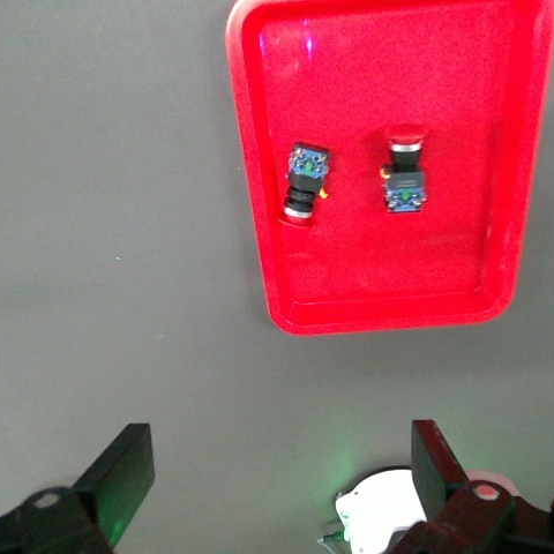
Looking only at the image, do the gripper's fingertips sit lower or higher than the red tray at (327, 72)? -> In the image, the gripper's fingertips appear lower than the red tray at (327, 72).
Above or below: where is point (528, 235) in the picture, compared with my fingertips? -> Point (528, 235) appears above the fingertips in the picture.
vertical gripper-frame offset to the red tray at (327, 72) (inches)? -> Nudge it 8.9 inches up.
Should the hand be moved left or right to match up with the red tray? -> The answer is right.
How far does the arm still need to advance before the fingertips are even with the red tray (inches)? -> The red tray: 9.9 inches.
